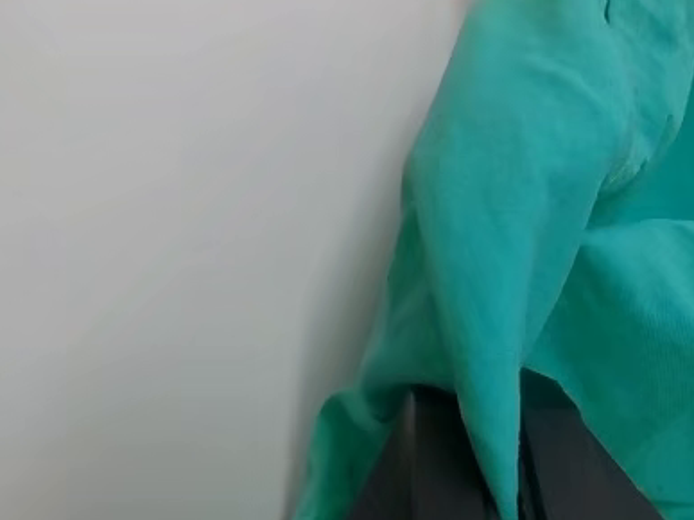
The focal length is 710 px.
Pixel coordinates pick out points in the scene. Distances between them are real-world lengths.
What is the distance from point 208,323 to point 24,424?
0.035 m

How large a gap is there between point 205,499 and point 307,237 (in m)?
0.056

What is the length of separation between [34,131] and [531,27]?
8.8cm

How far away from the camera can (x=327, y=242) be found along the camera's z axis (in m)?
0.151

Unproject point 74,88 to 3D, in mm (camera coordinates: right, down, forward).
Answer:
(-51, -32, 140)

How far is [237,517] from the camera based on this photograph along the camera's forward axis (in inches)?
4.81

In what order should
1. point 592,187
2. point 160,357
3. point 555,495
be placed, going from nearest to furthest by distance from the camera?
1. point 555,495
2. point 592,187
3. point 160,357

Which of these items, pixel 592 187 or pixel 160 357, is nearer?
pixel 592 187

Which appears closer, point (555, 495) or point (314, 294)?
point (555, 495)

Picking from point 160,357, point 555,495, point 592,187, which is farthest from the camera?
point 160,357

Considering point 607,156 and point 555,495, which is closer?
point 555,495

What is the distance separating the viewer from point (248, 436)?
128 millimetres

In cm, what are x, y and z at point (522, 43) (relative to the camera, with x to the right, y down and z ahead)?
(2.5, -3.0, 10.0)

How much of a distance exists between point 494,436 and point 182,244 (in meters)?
0.086

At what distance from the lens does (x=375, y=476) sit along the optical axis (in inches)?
2.66

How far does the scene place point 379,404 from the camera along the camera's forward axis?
92mm

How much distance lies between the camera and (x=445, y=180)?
84 mm

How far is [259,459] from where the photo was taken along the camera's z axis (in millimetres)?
127

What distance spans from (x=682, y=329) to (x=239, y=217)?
8.6 centimetres

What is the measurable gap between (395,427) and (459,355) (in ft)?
0.033

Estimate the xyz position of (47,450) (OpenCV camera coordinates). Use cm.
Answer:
(-4.8, 3.1, 11.5)

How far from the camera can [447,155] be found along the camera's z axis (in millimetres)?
87

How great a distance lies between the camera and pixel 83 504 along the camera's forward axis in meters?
0.114
